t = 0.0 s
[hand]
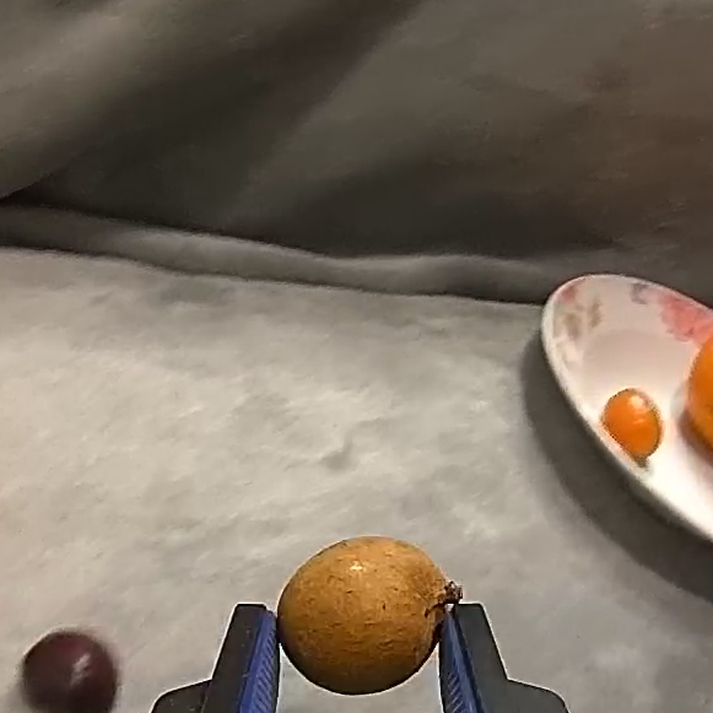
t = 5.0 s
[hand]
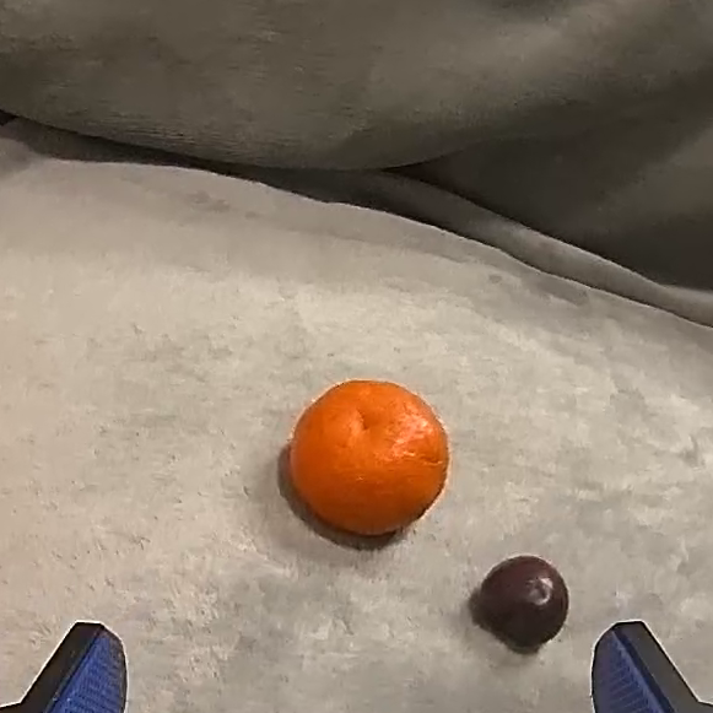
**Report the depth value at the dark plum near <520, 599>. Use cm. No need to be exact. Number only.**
18

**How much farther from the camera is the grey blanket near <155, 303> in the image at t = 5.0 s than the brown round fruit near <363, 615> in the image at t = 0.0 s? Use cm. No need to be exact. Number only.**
11

